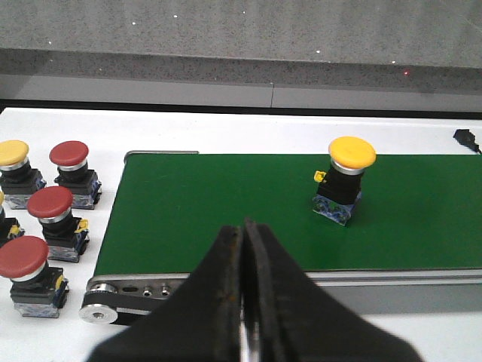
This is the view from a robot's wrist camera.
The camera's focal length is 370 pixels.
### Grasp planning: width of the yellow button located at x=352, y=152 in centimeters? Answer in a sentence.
The width of the yellow button located at x=352, y=152 is 3.7 centimetres.

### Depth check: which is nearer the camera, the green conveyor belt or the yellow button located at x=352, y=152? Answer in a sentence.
Between the green conveyor belt and the yellow button located at x=352, y=152, the one that comes first in depth is the yellow button.

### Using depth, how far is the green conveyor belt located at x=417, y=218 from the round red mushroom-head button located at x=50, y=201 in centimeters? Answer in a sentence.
A straight line from the green conveyor belt located at x=417, y=218 to the round red mushroom-head button located at x=50, y=201 would be 33.9 centimetres long.

